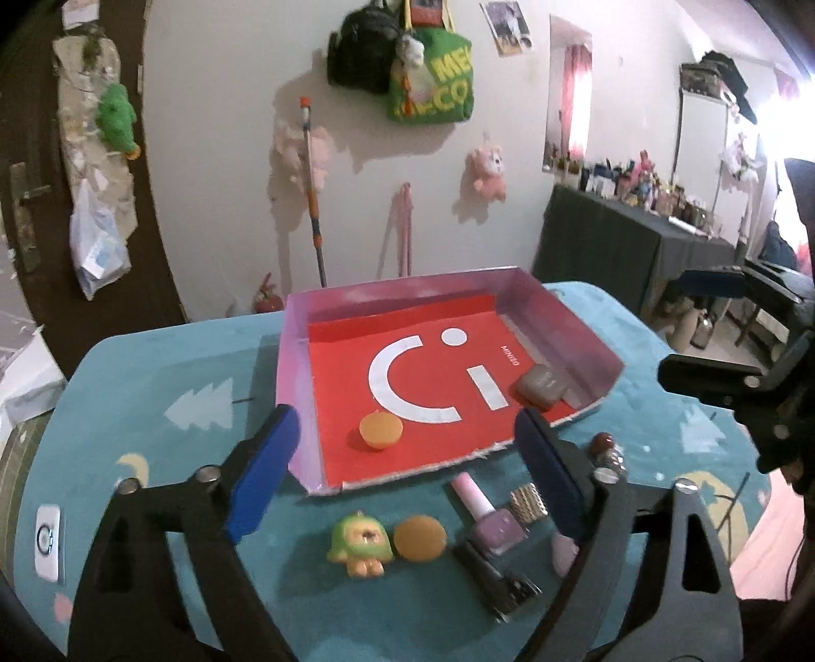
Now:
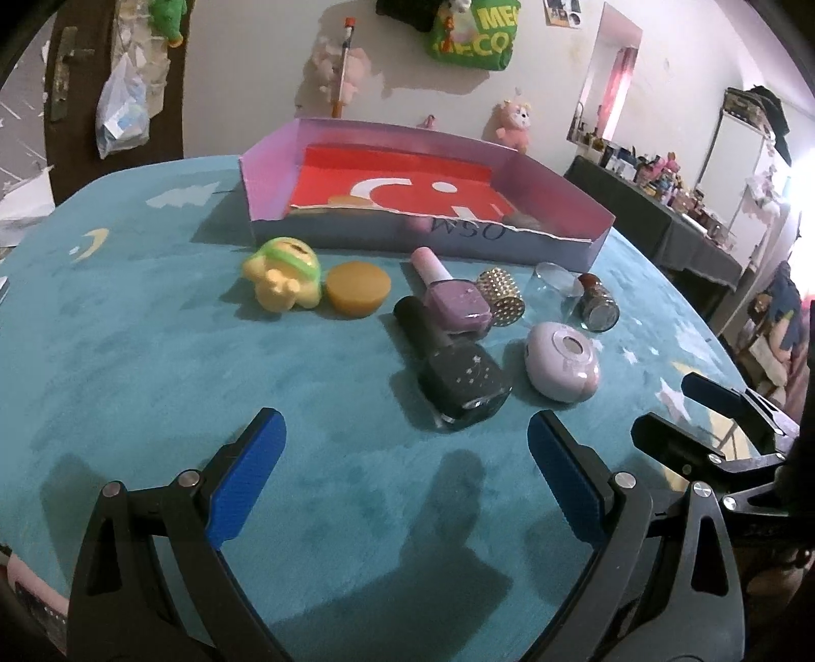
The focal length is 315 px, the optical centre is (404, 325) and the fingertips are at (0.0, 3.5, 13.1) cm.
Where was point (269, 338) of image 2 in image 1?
[367, 594]
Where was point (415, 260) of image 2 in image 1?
[457, 488]
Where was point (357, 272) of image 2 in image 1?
[417, 532]
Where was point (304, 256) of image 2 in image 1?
[376, 539]
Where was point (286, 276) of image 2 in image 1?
[368, 562]
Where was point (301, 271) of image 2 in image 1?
[379, 555]
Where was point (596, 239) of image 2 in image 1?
[608, 390]
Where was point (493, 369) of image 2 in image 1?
[529, 589]
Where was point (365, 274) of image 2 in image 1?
[424, 533]
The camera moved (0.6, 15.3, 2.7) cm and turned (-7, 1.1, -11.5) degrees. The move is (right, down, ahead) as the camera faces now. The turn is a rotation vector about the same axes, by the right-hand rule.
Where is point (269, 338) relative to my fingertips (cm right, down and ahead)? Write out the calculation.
Match in image 1: (367, 594)
Lens distortion: too large to triangulate
Depth ≈ 15.4 cm
Right of the camera ≈ -7.1 cm
Down from the camera ≈ 0.7 cm
From the fingertips = (right, down, depth) - fingertips = (-7.1, 0.7, 15.4) - (0.0, 3.5, 13.1) = (-7.1, -2.8, 2.3) cm
Between the fingers? no
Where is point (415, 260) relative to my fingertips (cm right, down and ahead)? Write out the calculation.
Match in image 1: (457, 488)
Lens distortion: too large to triangulate
Depth ≈ 21.4 cm
Right of the camera = (x - centre x) × depth / focal length = (415 - 404) × 21.4 / 315 = 0.7 cm
Down from the camera = (y - centre y) × depth / focal length = (260 - 325) × 21.4 / 315 = -4.4 cm
From the fingertips = (right, down, depth) - fingertips = (0.7, -4.4, 21.4) - (0.0, 3.5, 13.1) = (0.7, -7.9, 8.3) cm
Between the fingers? no
